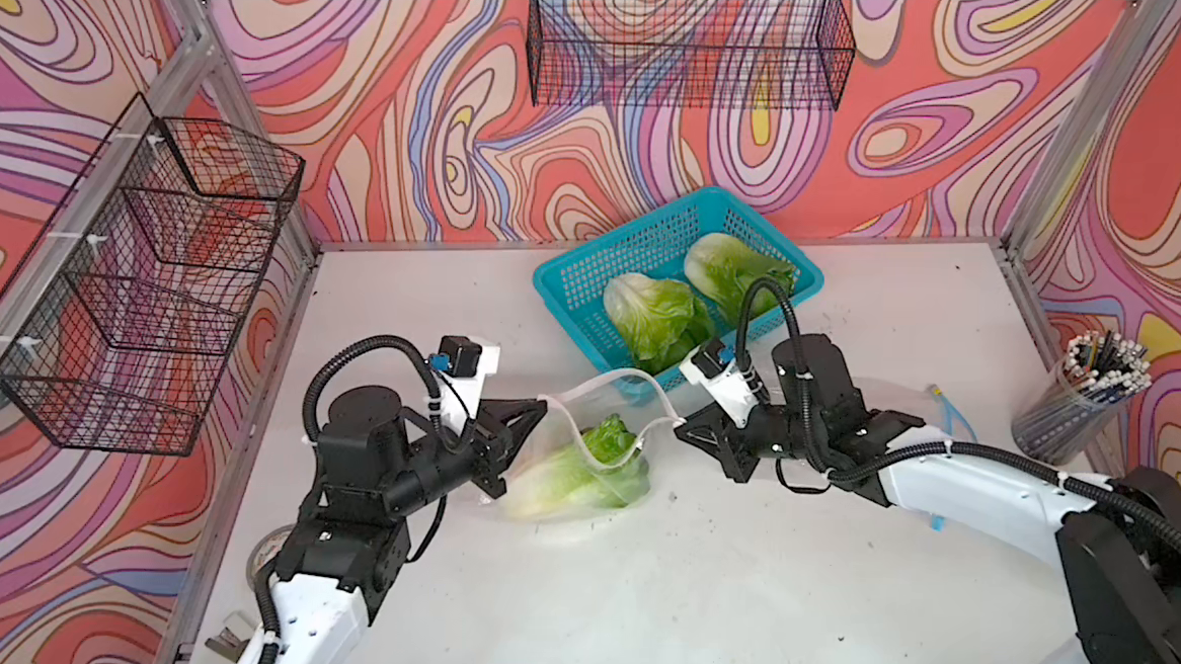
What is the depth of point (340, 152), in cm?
112.2
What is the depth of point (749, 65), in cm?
102.6
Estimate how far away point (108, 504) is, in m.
0.80
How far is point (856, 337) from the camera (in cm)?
111.5
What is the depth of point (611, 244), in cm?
110.5
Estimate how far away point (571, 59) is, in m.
1.02
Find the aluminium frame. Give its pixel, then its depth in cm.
(209, 38), 93.7 cm
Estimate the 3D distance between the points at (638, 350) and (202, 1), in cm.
69.5
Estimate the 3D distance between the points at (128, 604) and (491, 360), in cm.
54.0
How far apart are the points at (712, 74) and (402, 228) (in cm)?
56.7
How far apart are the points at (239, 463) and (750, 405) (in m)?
0.72
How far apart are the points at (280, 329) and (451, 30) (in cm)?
54.6
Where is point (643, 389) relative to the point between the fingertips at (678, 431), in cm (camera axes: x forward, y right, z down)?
0.7, -4.0, -4.9
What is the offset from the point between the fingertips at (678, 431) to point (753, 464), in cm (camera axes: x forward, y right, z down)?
-6.6, 7.6, 2.4
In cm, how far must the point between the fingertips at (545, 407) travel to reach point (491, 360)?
10.8
